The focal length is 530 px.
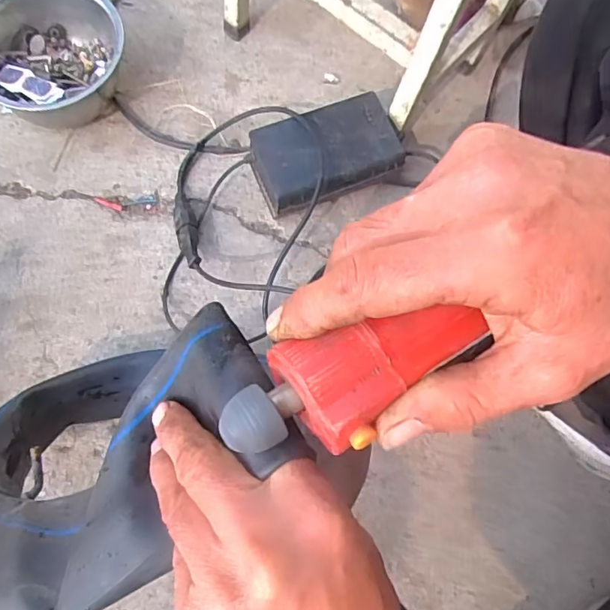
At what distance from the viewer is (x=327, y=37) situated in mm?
770

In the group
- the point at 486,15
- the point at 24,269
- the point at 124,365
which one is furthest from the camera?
the point at 486,15

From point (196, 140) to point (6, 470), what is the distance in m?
0.458

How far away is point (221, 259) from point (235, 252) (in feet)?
0.064

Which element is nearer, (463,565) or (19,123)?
(463,565)

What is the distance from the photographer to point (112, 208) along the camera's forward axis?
63.7 cm

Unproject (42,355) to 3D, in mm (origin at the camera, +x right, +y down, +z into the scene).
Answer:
(-293, 56, 566)

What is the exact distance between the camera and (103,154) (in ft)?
2.176

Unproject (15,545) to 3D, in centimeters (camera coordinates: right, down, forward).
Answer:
(-16.7, 13.9, 28.5)

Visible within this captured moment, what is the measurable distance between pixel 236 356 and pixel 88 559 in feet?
0.412

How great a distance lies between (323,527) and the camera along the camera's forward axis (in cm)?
17.5

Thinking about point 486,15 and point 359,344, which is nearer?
point 359,344

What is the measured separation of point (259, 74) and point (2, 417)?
0.542 m

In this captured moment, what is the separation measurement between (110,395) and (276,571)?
0.408 metres

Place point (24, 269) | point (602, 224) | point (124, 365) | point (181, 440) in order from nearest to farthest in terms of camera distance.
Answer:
point (602, 224) → point (181, 440) → point (124, 365) → point (24, 269)

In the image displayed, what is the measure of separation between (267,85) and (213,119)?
97mm

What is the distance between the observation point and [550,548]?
1.903 ft

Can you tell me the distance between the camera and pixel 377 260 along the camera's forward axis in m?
0.168

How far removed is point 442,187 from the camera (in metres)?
0.179

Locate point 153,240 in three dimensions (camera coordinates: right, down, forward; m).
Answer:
(-0.183, -0.076, 0.630)

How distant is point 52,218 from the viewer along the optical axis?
2.033 ft

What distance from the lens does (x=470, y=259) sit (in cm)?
16.1

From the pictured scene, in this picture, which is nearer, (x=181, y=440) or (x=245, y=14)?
(x=181, y=440)
